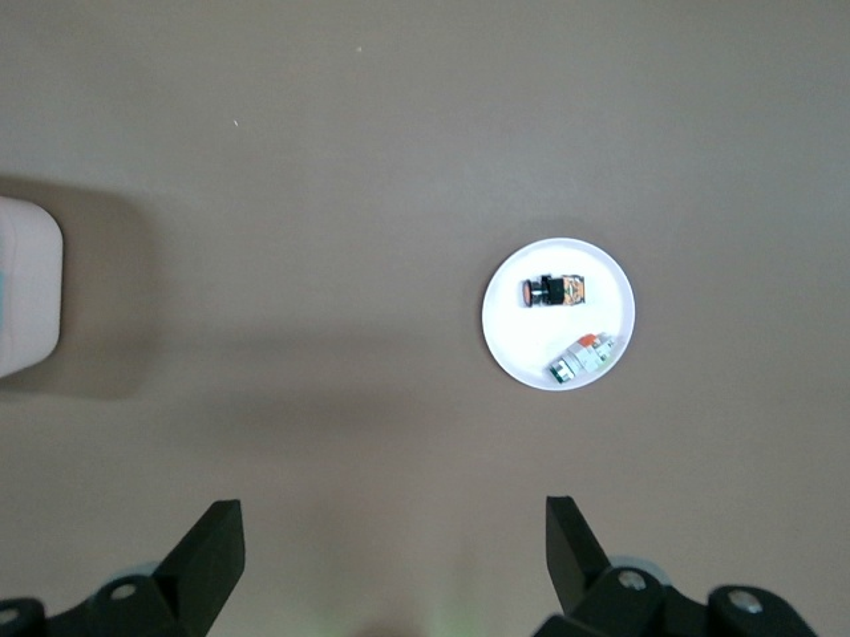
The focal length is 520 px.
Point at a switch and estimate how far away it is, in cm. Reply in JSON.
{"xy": [554, 291], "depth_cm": 60.6}
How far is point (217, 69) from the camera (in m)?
0.590
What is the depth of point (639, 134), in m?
0.609
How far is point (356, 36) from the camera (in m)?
0.588
